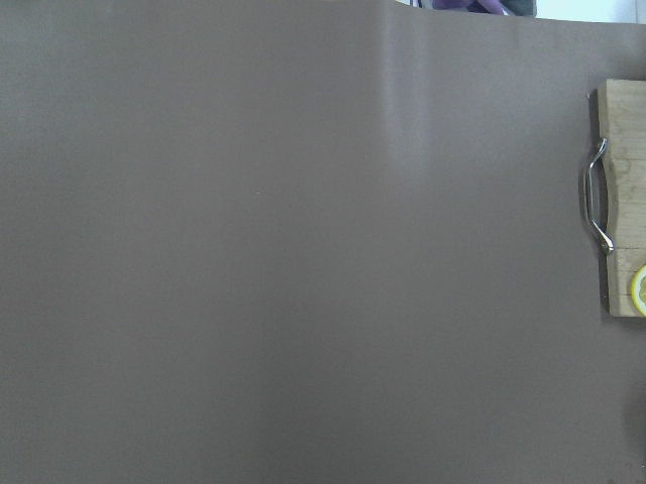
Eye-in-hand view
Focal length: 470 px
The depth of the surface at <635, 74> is 490 millimetres.
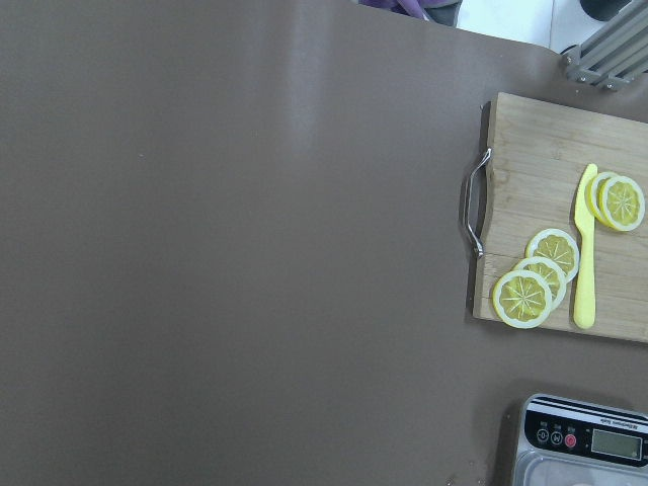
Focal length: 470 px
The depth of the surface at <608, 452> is 452 millimetres.
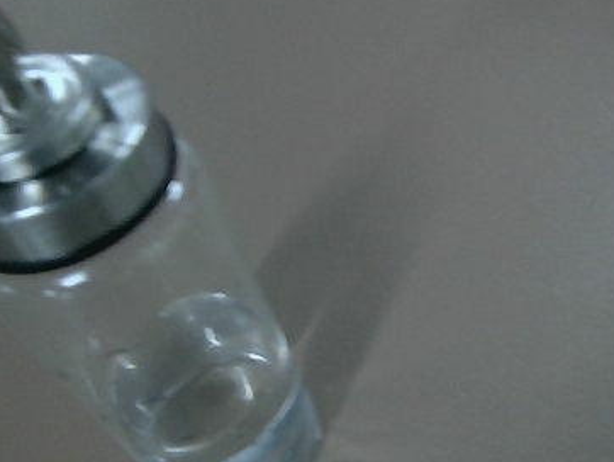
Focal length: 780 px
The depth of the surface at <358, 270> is 336 millimetres.
